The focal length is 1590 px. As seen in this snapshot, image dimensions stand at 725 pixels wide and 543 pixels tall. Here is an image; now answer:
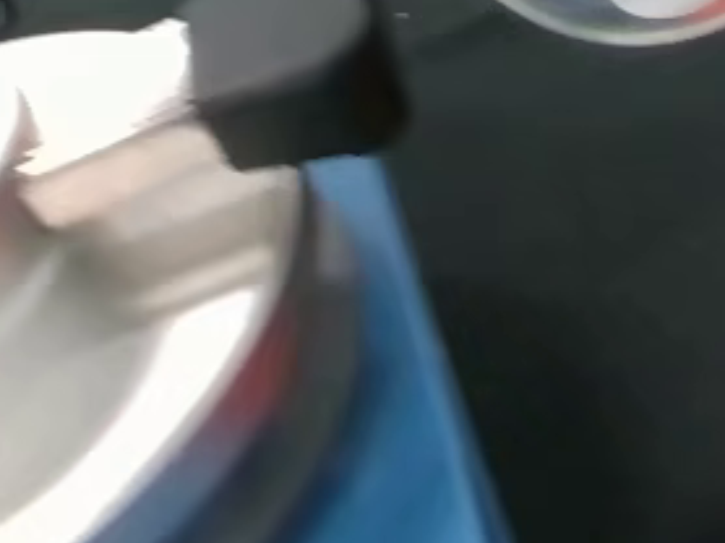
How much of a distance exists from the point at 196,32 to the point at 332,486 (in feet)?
0.25

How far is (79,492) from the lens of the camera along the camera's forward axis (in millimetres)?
230

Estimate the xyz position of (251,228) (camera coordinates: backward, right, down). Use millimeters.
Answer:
(-255, -17, -7)

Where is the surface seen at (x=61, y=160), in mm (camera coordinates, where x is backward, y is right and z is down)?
(-250, -46, -17)

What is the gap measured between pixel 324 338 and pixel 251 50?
49mm

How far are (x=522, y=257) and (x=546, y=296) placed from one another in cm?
1.6

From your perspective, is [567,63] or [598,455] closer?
[598,455]

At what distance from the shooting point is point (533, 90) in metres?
0.41

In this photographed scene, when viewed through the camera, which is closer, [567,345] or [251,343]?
[251,343]

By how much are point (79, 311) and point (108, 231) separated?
1.5 centimetres

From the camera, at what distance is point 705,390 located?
1.054ft

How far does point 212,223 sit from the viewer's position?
0.26m

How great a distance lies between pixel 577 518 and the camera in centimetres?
31.1

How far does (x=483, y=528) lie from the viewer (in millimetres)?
244

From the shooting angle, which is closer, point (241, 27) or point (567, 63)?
point (241, 27)

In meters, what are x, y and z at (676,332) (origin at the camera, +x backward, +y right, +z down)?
(-0.334, 0.067, 0.013)

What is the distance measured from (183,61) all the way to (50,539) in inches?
2.95

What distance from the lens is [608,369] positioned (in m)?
0.34

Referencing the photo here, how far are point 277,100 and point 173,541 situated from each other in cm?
6.6

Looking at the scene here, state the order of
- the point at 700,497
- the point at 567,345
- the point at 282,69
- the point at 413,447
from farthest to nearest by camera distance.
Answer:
1. the point at 567,345
2. the point at 700,497
3. the point at 413,447
4. the point at 282,69

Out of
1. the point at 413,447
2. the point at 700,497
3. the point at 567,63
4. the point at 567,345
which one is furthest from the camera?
the point at 567,63

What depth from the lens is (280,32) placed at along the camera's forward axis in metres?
0.24

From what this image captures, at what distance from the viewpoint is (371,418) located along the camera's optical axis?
0.27m
